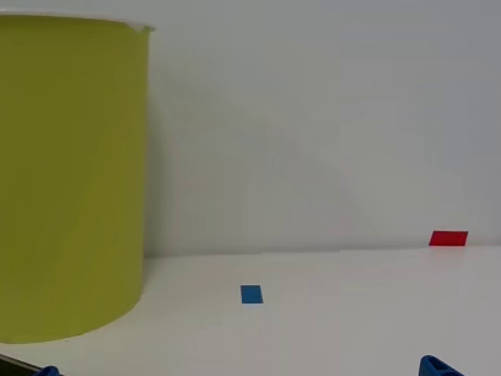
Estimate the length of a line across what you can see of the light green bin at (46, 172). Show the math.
Real size ≈ 23.0 cm
Edge pixels: (49, 16), (49, 340)
Apparent size = 340 − 16 = 324 px
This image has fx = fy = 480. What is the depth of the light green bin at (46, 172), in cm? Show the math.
Distance = focal length × real size / apparent size = 480 × 23.0 / 324 = 34.1 cm
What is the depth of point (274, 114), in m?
0.500
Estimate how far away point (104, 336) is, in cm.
37.8
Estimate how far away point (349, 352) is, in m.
0.356
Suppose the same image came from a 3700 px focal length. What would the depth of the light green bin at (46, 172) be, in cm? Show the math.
Distance = focal length × real size / apparent size = 3700 × 23.0 / 324 = 262.7 cm
